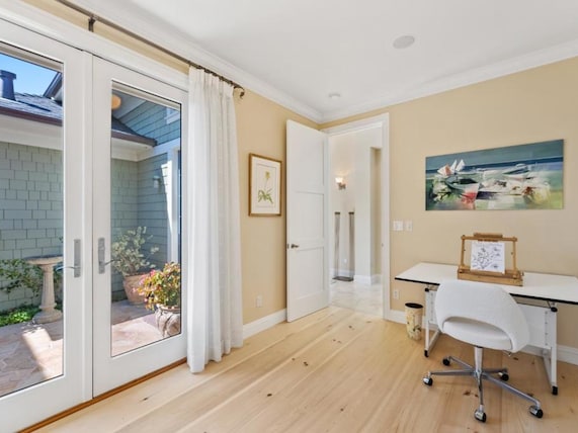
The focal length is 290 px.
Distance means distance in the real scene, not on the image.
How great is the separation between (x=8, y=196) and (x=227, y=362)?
6.30 feet

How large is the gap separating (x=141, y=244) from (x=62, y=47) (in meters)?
1.37

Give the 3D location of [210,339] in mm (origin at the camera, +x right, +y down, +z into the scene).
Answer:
(-682, 1073, 2530)

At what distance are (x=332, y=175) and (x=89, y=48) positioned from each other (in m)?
4.59

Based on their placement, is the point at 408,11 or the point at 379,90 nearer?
the point at 408,11

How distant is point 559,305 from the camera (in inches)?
95.5

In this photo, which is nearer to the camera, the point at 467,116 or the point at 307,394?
the point at 307,394

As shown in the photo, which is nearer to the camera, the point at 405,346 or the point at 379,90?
the point at 405,346

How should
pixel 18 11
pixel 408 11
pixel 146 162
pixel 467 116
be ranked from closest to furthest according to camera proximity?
1. pixel 18 11
2. pixel 408 11
3. pixel 146 162
4. pixel 467 116

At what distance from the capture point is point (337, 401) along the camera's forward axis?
6.40 ft

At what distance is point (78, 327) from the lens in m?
1.92

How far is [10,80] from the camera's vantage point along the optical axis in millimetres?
1734

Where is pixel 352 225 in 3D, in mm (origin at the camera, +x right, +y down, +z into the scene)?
(1296, 175, 5727)

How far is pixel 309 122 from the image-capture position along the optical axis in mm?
3898

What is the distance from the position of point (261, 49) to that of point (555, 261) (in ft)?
10.4

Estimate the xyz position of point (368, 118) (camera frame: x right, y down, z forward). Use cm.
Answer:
(101, -122, 355)

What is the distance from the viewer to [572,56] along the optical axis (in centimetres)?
233

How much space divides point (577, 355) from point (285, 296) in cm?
272

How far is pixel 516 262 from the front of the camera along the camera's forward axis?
8.53 feet

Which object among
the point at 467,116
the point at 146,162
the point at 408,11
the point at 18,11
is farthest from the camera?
the point at 467,116

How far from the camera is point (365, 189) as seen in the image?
5.31 metres

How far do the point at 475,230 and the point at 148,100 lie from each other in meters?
3.20

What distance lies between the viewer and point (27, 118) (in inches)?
71.0
